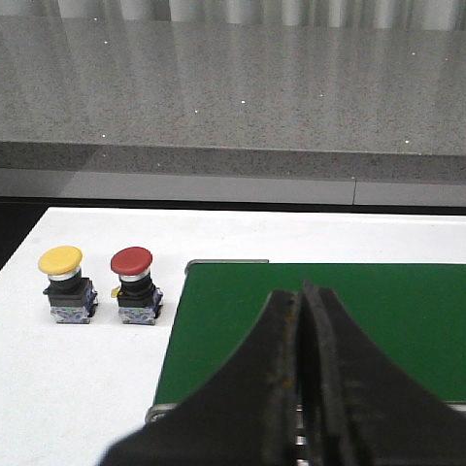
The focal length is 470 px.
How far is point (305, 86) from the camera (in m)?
0.776
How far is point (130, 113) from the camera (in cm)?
67.5
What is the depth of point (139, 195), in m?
0.648
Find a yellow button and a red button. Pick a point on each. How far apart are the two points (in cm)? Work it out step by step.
Yellow button: pixel (61, 259), depth ≈ 44.8 cm
Red button: pixel (130, 261), depth ≈ 44.8 cm
Gap across the image ≈ 6.4 cm
Depth gap = 44.8 − 44.8 = 0.0 cm
Distance = √(gap across the image² + depth gap²) = √(6.4² + 0.0²) = 6.4 cm
